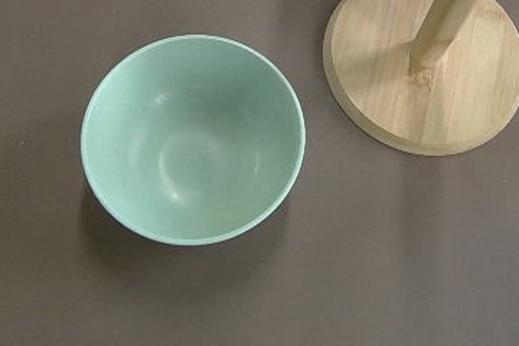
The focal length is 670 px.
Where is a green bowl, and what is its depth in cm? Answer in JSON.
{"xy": [195, 130], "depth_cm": 44.9}
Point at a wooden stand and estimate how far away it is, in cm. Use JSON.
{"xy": [423, 52], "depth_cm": 46.3}
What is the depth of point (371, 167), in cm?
46.1
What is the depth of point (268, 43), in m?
0.495
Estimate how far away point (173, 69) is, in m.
0.437
